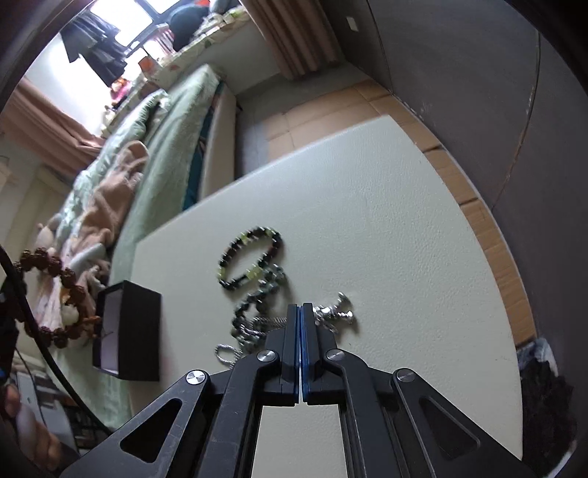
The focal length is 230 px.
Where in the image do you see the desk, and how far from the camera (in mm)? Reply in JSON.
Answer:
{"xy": [404, 221], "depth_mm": 163}

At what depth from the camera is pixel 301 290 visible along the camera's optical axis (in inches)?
7.11

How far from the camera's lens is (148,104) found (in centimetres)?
64.9

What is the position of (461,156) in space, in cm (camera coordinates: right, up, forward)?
(53.9, 31.9, 55.0)

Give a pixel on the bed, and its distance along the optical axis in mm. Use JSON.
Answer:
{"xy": [165, 154], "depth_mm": 501}

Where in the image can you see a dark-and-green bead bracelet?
[254, 254]

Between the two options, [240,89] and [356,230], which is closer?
[356,230]

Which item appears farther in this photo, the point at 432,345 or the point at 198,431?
the point at 432,345

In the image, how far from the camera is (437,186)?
158mm

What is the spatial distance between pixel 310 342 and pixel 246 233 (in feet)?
0.517

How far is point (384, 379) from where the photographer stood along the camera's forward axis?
0.226 ft

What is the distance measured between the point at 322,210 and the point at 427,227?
93mm

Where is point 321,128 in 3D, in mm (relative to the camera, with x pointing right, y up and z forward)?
(109, 577, 927)

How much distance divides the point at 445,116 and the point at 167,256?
84.4 centimetres

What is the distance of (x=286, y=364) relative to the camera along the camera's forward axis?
0.078m

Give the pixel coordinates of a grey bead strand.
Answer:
[257,302]

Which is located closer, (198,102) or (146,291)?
(146,291)

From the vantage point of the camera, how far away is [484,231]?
48.9cm

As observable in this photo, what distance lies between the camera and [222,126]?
90.1 centimetres

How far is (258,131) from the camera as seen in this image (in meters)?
1.124

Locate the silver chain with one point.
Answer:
[333,313]

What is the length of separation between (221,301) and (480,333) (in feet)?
0.729

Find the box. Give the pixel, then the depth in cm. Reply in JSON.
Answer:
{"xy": [129, 327], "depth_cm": 19.4}
